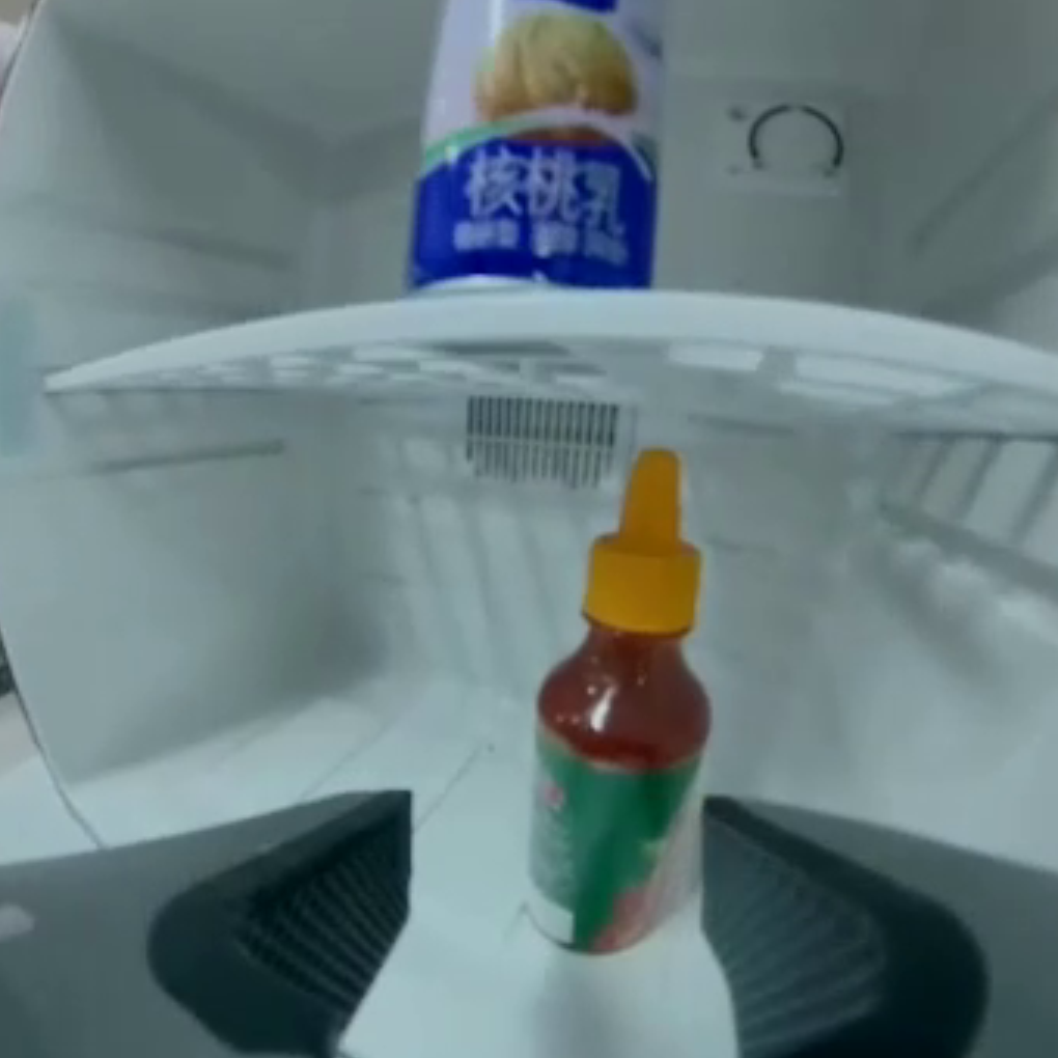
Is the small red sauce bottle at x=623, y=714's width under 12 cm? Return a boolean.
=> True
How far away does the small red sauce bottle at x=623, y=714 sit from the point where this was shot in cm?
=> In camera coordinates, the small red sauce bottle at x=623, y=714 has a depth of 12.6 cm.
